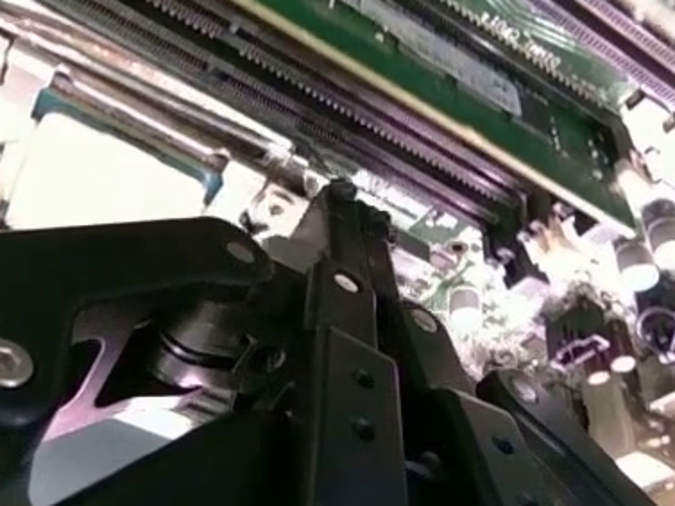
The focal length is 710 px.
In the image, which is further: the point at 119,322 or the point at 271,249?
the point at 271,249

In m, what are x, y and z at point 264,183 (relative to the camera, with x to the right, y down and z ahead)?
(-0.016, -0.015, 0.158)

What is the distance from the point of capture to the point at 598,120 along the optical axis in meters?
0.141

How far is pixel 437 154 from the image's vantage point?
15.0 cm

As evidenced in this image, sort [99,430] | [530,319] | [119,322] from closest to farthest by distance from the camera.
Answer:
1. [119,322]
2. [530,319]
3. [99,430]

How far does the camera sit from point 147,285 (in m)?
0.094

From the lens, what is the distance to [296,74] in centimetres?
13.9

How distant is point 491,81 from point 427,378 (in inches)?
2.07

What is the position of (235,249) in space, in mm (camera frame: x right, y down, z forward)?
(-16, -1, 113)

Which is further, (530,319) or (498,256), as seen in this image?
(530,319)

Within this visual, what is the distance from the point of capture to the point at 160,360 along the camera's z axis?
0.349 ft

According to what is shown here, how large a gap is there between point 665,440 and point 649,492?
0.055ft

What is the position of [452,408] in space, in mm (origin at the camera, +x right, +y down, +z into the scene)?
(15, 21, 96)

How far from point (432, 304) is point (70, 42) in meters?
0.109

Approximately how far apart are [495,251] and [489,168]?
1.8 cm

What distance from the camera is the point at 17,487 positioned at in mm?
71

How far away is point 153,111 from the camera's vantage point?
0.148 metres

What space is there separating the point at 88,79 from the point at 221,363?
0.069 meters

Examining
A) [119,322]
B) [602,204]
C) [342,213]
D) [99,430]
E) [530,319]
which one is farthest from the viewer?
[99,430]

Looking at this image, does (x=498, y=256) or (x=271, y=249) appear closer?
(x=271, y=249)

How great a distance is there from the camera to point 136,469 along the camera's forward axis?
0.070 meters

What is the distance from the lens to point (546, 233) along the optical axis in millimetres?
149

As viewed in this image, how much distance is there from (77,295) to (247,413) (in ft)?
0.083
